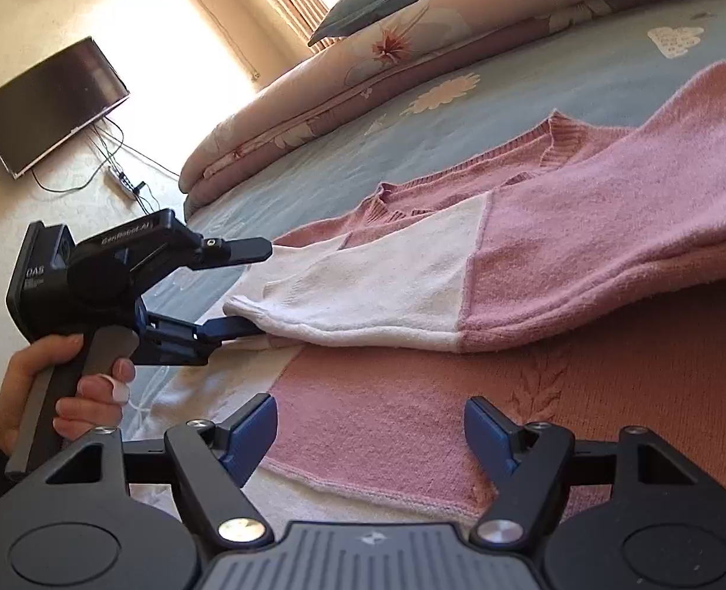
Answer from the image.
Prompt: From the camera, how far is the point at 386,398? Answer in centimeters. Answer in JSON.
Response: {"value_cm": 20.0}

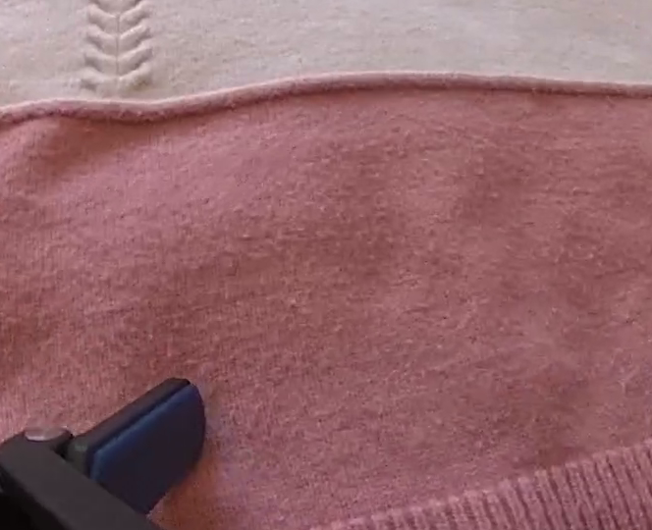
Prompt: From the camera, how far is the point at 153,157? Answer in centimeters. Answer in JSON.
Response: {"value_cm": 19.3}

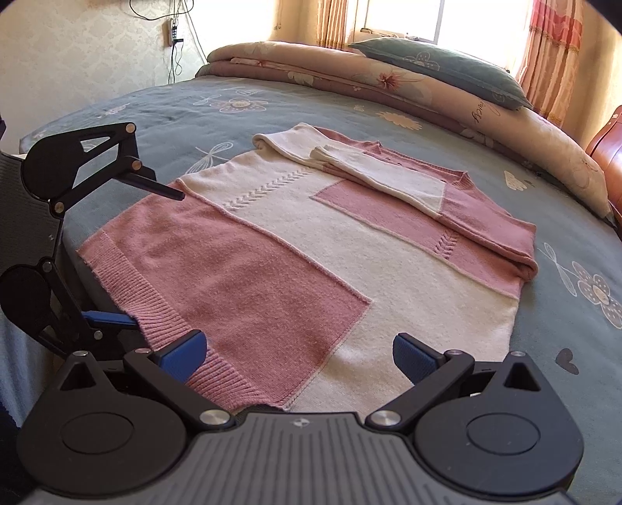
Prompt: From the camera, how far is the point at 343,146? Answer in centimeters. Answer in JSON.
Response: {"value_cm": 50.5}

